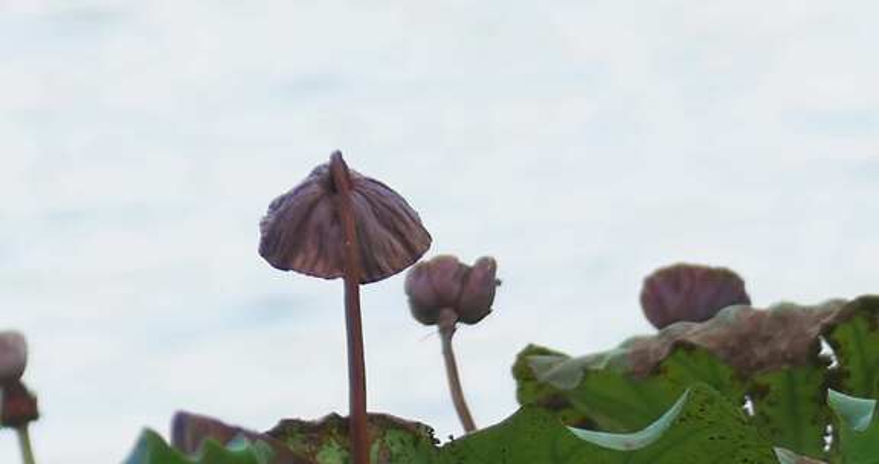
[request] How wide is the withered lotus flower seen at (450, 307) from the gripper's point of view (centimeters)? Reply in plain English.
[reply] The width across the withered lotus flower seen at (450, 307) works out to 5 cm.
[request] Check whether the width of the brown lotus stem seen at (452, 368) is under 2 cm. Return a boolean.
[reply] true
[request] Depth to the brown lotus stem seen at (452, 368), please. Report lengths in centimeters. Reply in plain English.
[reply] Relative to the camera, the brown lotus stem seen at (452, 368) sits at a depth of 183 cm.
